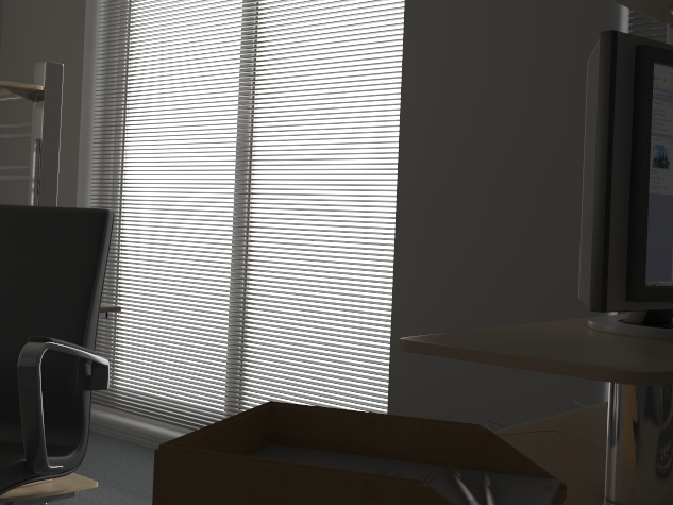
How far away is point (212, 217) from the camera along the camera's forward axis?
431cm

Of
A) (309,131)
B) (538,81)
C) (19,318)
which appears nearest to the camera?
(19,318)

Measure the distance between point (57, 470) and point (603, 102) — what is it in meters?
1.35

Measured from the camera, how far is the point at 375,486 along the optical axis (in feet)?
2.36

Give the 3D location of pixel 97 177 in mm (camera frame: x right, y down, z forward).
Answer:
(-1207, -382, 4776)

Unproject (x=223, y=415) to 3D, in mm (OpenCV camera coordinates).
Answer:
(-499, 720, 4234)

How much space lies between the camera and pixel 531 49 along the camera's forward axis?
3.01m

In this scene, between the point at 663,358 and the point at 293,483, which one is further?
the point at 663,358

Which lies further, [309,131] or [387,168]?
[309,131]

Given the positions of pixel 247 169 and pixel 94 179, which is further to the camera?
pixel 94 179

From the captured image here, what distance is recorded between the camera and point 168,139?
4328 millimetres

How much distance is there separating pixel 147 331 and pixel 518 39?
2.43m

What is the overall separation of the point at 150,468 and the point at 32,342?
219 centimetres

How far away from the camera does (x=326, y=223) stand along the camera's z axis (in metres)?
3.85

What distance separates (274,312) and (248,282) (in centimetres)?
33

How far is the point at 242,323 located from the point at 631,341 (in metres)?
2.99

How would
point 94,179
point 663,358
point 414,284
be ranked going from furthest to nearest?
point 94,179 → point 414,284 → point 663,358

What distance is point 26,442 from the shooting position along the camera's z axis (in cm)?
189

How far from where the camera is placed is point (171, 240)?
4.30m

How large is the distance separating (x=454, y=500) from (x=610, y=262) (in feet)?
1.79

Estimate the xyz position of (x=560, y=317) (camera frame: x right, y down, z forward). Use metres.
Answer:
(0.70, 0.20, 2.95)

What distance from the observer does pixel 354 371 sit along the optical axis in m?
3.75

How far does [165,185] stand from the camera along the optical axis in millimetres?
4532
